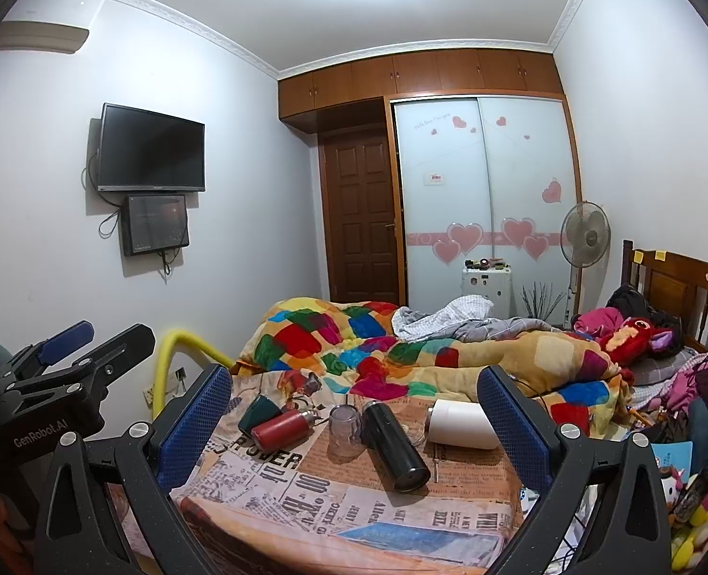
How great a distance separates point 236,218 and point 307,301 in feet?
3.374

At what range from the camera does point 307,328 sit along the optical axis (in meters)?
1.110

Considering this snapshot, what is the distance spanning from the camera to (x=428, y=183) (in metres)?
2.180

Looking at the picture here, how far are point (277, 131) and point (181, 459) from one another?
2851 millimetres

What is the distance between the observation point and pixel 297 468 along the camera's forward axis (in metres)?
0.457

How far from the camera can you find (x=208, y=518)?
12.81 inches

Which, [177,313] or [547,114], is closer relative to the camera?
[177,313]

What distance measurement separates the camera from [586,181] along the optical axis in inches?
63.96

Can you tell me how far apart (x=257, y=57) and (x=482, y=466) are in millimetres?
2907

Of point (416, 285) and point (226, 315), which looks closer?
point (226, 315)

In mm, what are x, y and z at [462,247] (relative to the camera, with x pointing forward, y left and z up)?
(2204, -857, 313)

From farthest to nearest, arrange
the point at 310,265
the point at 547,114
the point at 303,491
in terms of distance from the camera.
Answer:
the point at 310,265 → the point at 547,114 → the point at 303,491

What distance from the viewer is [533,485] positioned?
0.208ft

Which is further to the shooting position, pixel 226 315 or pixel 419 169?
pixel 419 169

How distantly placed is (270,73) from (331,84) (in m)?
0.611

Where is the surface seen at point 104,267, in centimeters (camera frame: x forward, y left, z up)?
(98.9, 114.5, 9.1)

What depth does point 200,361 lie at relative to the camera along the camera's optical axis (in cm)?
159.5

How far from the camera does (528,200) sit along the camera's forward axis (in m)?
1.931

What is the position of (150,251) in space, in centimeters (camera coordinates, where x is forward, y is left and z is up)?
(118.4, 100.0, 17.7)

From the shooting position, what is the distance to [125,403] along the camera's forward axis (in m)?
1.045

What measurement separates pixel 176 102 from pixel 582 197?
2958 mm

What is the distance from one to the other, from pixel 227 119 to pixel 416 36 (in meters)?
1.657

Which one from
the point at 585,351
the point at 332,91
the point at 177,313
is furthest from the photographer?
the point at 332,91
